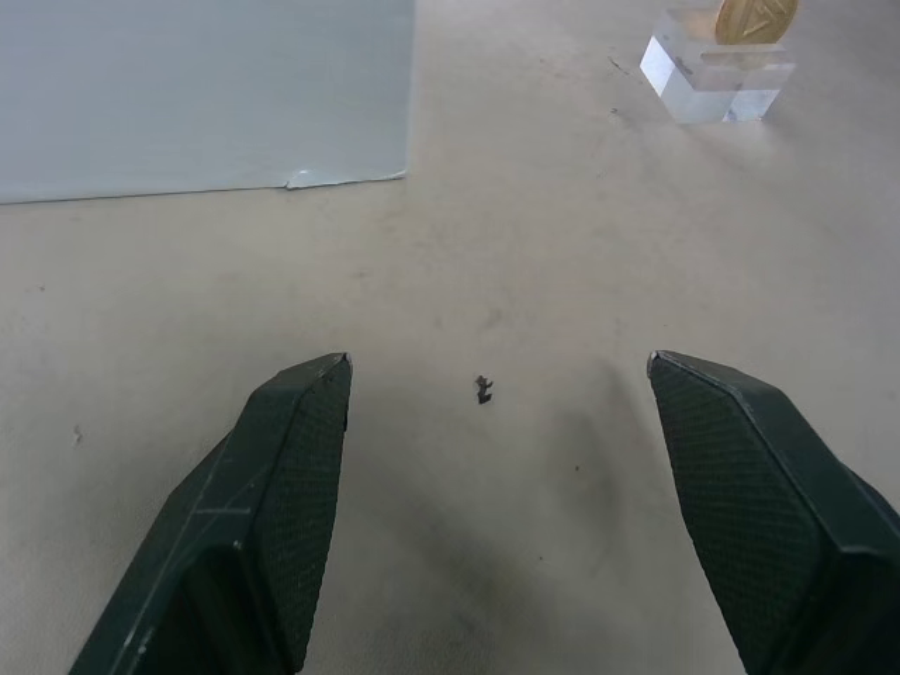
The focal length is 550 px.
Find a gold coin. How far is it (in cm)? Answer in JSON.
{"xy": [748, 21], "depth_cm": 17.2}
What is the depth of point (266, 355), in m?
0.110
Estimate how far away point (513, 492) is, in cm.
10.2
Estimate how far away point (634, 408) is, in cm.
11.5
